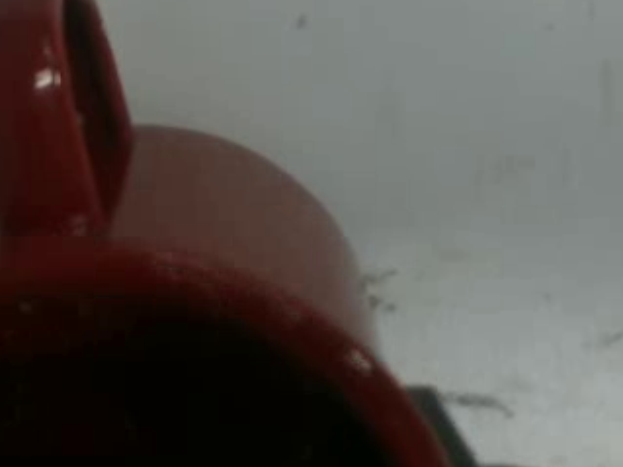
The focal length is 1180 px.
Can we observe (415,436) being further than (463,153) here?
No

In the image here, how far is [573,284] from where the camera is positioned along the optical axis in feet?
0.757

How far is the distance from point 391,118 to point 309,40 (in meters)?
0.021

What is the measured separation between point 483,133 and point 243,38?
47 mm

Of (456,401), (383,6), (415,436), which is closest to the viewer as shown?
(415,436)

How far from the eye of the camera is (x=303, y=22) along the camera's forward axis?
0.212 meters

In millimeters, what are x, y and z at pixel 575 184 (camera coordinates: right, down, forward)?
(48, -9, 224)

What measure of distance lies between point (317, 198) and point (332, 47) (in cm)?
2.8

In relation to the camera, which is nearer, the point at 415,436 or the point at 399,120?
the point at 415,436

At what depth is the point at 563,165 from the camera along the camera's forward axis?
0.731 feet

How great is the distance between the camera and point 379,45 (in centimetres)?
21.4

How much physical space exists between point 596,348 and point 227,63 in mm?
90

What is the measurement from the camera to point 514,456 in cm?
24.2

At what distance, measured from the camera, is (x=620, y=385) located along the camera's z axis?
23.8 cm

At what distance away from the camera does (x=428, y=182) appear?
0.732 ft

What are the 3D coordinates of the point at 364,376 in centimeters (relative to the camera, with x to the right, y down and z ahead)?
(0.6, 1.5, 12.6)

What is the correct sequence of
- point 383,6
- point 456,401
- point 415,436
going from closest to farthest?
point 415,436 < point 383,6 < point 456,401

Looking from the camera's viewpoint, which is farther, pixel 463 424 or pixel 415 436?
pixel 463 424

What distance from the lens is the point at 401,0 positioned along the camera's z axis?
212mm

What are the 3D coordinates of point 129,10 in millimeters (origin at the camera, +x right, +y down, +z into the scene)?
(-33, -40, 211)

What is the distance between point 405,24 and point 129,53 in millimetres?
50

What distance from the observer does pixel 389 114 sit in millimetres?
219
